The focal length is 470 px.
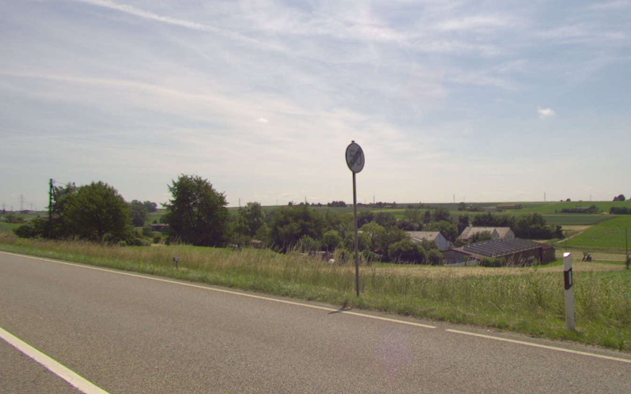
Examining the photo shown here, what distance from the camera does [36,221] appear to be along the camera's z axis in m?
73.3

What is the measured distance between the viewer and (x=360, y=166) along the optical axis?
9.49 m

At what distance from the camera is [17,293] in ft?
32.6

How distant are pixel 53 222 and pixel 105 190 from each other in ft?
46.2

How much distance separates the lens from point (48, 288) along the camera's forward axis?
10.6 meters

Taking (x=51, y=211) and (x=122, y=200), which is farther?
(x=51, y=211)

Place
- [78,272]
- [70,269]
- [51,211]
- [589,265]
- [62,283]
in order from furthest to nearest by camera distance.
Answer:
[51,211], [70,269], [78,272], [62,283], [589,265]

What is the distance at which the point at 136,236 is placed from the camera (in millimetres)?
79327

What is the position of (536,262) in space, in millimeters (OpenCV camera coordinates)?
(4381, 1265, 8967)

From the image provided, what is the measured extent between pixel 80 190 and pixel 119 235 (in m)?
11.7

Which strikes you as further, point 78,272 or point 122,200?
point 122,200

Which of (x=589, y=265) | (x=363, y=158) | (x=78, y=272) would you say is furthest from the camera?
(x=78, y=272)

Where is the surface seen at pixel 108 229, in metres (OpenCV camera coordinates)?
(-26.22, 4.00, 62.30)

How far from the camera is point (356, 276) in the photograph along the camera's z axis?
11.7m

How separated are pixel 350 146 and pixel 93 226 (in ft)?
197

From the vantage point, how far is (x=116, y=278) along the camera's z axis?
12.9m

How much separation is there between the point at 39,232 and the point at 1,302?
7299cm

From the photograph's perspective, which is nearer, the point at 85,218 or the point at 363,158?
the point at 363,158

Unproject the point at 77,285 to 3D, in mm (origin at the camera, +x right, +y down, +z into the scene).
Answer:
(-5401, 1968, 11238)

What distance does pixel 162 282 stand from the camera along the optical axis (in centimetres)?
1196

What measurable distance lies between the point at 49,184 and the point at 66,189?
2.98m

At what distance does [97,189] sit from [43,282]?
57068 mm

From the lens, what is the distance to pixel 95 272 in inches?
565
